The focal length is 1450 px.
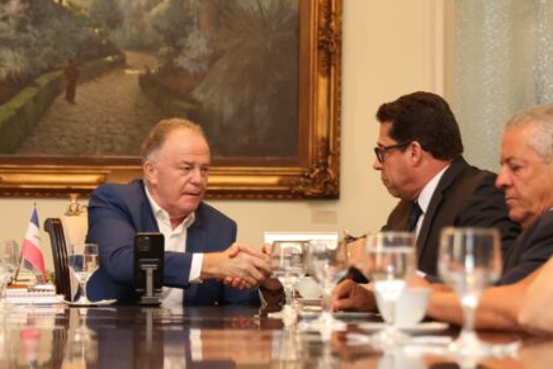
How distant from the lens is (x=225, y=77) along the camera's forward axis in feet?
25.4

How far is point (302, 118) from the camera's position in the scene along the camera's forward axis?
25.3ft

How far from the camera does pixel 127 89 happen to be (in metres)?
7.72

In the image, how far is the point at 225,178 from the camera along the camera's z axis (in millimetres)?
7703

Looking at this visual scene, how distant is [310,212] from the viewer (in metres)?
7.77

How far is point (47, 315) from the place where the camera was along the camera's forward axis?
388 cm

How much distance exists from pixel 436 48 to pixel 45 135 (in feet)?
7.00

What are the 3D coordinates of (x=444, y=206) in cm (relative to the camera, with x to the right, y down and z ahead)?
(64, 8, 549)

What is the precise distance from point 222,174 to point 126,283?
7.54ft

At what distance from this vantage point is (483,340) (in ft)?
9.10

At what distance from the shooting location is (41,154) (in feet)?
25.1

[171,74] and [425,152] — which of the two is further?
[171,74]

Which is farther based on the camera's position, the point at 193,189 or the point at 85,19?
the point at 85,19

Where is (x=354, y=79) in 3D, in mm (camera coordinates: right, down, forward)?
(416, -560, 7758)

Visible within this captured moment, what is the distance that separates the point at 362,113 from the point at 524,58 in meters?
0.96

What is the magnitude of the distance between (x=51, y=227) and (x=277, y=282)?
168cm

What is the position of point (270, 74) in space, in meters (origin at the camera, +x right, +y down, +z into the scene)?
(-0.03, -0.59, 7.74)

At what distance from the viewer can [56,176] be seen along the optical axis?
7.63 meters

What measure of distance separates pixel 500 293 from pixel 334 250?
0.41 metres

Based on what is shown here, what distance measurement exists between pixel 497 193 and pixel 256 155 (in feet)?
8.56
